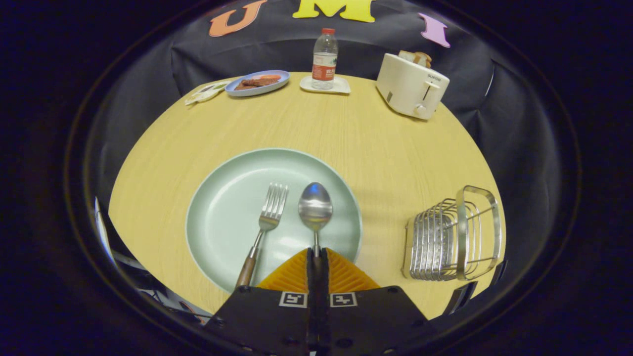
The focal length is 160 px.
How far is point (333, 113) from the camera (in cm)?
30.2
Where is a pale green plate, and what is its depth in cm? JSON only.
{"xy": [223, 217], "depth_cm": 15.9}
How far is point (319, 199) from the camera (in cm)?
17.2
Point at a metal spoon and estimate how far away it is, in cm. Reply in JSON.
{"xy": [315, 207], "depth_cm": 16.7}
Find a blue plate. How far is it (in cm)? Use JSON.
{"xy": [258, 92], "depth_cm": 32.0}
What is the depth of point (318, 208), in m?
0.167
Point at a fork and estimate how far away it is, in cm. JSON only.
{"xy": [267, 217], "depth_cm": 16.5}
